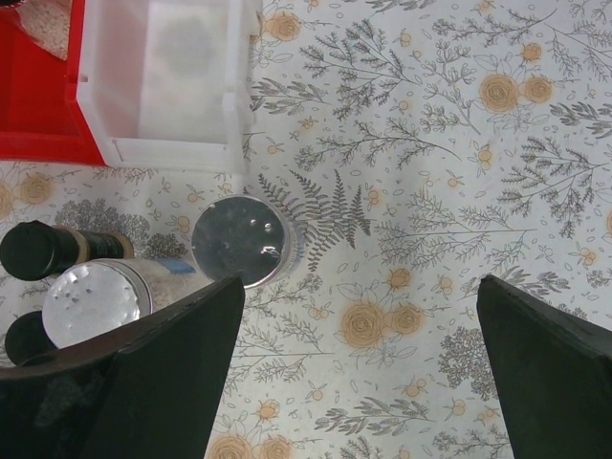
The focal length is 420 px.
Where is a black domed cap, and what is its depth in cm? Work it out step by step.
Position in the image: (36, 248)
Opposite edges: (38, 222), (38, 279)
Span in pixels = 279 - 222 = 57 px
True span ~ 3.9 cm
Distance from the camera = focal length * true span / span in pixels = 420 * 3.9 / 57 = 28.7 cm
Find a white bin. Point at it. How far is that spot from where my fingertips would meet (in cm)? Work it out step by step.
Where the fingertips would meet: at (358, 285), depth ~ 14.9 cm
White bin: at (163, 95), depth ~ 39.5 cm
Ahead = object depth - fingertip depth = 39.5 - 14.9 = 24.6 cm
Right of the fingertips ~ -18.8 cm
Down from the fingertips ~ -15.2 cm
Total distance = sqrt(ahead**2 + right**2 + down**2) = sqrt(24.6**2 + (-18.8)**2 + (-15.2)**2) = 34.5 cm
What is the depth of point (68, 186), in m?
0.388
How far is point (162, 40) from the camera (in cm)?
39.8
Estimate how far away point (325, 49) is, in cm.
40.8
